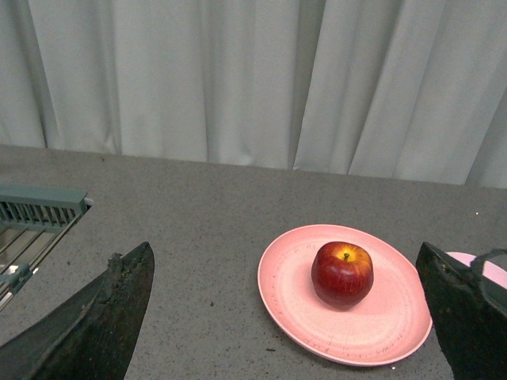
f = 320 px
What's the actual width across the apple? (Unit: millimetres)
73
